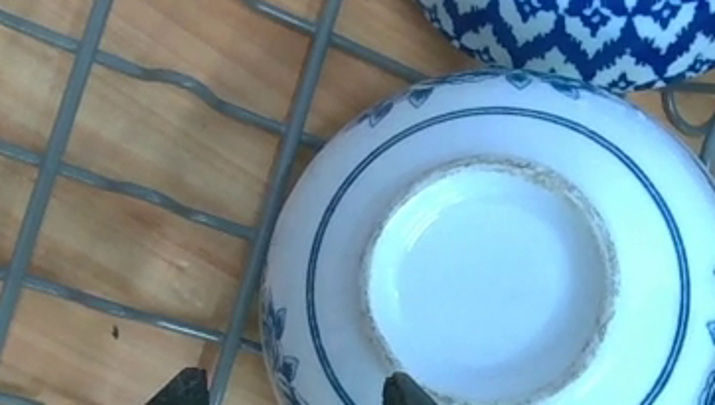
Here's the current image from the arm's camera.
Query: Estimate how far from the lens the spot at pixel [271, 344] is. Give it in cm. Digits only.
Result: 18.4
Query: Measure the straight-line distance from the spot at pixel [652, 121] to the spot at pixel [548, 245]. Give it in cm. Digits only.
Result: 4.5
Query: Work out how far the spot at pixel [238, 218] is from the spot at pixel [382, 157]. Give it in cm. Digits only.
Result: 6.6
